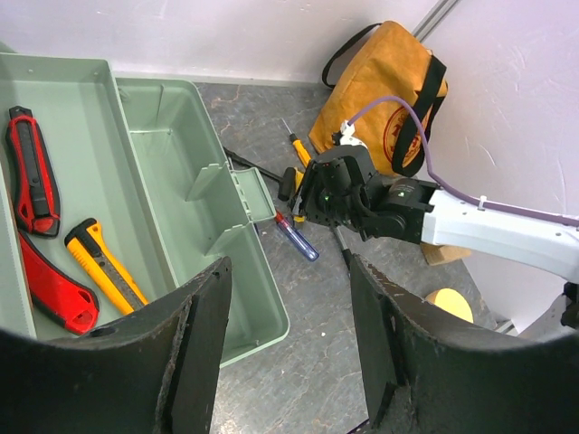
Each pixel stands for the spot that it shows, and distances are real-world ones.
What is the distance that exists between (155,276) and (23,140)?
203 millimetres

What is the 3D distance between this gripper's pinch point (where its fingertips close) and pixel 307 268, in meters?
0.51

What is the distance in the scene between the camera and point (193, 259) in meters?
0.56

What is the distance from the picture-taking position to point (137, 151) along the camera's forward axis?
1.936ft

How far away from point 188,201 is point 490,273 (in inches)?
28.76

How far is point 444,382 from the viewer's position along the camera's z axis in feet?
0.18

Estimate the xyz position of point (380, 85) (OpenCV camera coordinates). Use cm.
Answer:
(17.2, -26.6, 70.9)

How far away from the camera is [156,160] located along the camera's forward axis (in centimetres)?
60.1

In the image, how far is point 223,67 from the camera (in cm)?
76.6

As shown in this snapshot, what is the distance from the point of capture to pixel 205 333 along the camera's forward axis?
106mm

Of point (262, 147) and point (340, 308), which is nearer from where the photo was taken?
point (340, 308)

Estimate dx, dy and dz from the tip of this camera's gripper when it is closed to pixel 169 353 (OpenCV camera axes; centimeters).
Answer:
(-2.5, 1.0, -7.3)

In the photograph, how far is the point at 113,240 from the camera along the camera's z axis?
0.39 m

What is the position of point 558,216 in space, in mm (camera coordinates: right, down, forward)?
(292, -2, 388)

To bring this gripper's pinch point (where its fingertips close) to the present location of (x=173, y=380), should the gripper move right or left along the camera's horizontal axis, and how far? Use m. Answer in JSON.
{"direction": "left", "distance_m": 0.025}

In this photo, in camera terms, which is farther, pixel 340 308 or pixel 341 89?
pixel 341 89

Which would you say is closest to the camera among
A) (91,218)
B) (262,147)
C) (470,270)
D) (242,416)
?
(91,218)

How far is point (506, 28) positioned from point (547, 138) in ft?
0.84

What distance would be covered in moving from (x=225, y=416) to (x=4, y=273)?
0.34 meters

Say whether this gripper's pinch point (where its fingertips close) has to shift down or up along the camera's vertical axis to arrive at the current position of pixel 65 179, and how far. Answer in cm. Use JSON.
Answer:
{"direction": "up", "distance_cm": 6.3}

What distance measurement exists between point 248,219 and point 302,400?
0.29m

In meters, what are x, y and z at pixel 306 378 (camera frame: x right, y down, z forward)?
(0.018, 0.254, 0.559)

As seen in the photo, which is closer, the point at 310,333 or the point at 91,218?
the point at 91,218

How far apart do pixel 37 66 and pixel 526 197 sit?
0.90 meters

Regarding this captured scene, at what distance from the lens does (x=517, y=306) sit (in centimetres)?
83.3

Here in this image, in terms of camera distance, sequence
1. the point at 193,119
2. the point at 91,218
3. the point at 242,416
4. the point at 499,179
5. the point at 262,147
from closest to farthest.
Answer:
the point at 91,218 → the point at 242,416 → the point at 193,119 → the point at 262,147 → the point at 499,179

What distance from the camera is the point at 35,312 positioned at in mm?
327
